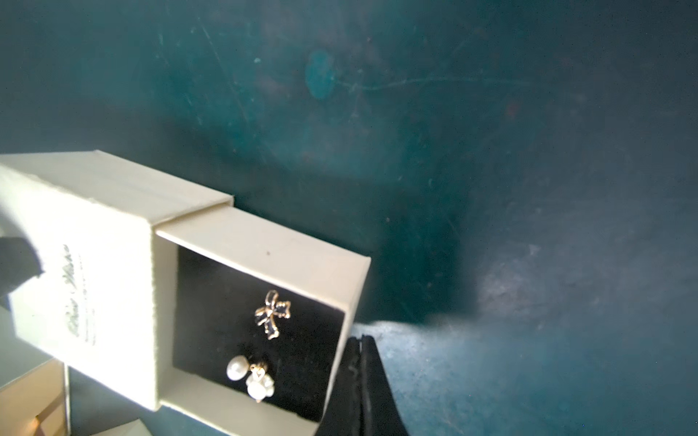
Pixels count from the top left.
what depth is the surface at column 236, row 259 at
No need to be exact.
8 centimeters.
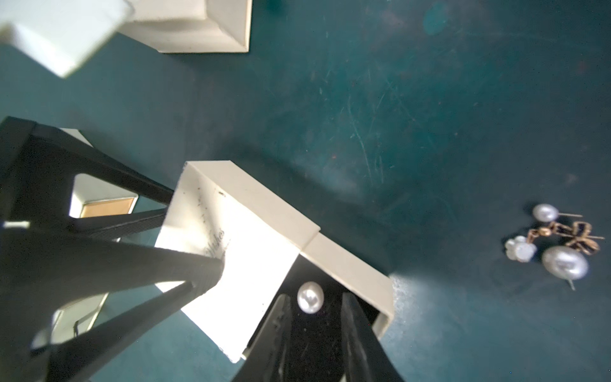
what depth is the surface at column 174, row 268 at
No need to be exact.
9 centimeters.
